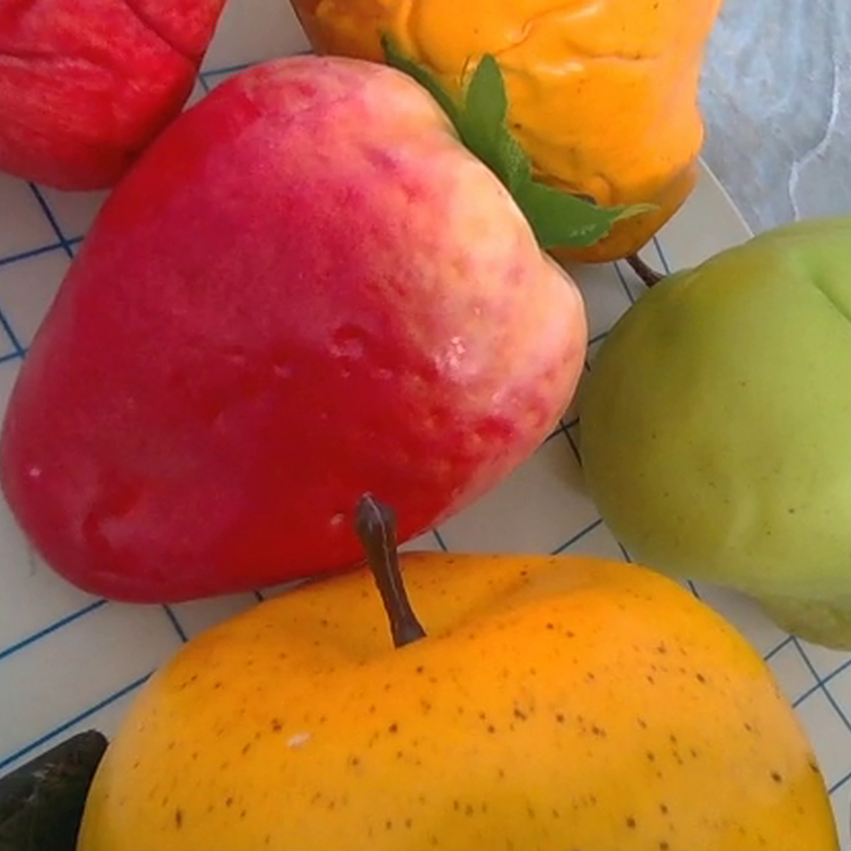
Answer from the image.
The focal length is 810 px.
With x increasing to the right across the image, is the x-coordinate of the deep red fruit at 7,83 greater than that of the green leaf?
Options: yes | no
no
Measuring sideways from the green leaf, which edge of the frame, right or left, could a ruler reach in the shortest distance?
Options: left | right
right
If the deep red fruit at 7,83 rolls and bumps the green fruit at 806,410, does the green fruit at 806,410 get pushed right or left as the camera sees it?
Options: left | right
right
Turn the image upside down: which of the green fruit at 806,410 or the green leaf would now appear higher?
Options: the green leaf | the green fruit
the green fruit
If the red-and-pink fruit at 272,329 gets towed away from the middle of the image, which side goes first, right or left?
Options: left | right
left
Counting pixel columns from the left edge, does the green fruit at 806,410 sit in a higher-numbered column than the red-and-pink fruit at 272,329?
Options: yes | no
yes
